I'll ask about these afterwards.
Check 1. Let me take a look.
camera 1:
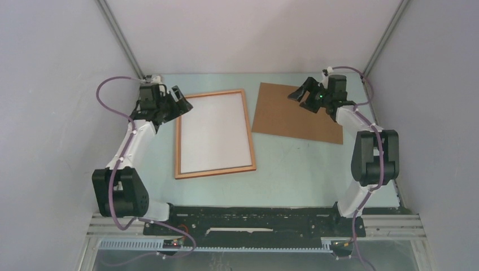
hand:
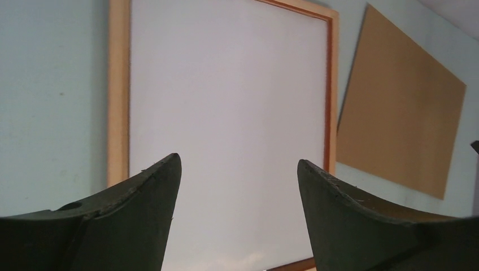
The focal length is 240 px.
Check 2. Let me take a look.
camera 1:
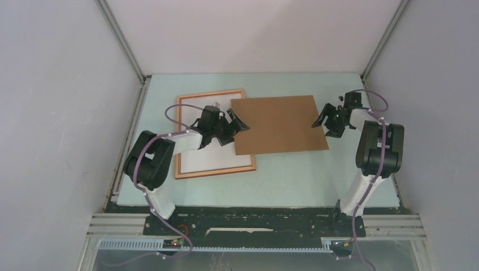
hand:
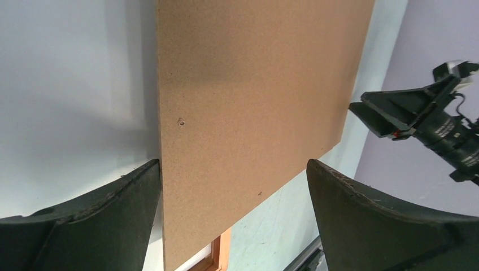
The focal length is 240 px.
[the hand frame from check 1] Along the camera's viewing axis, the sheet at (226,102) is 33 centimetres out.
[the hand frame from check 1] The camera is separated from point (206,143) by 32 centimetres.
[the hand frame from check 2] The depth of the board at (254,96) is 21 centimetres.
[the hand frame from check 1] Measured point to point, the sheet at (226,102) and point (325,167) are 21 centimetres apart.
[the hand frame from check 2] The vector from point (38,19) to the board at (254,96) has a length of 15 centimetres.
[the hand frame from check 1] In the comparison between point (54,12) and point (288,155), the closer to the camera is point (54,12).
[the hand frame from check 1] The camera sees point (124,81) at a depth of 27 centimetres.
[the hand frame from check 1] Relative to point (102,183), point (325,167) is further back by 14 centimetres.
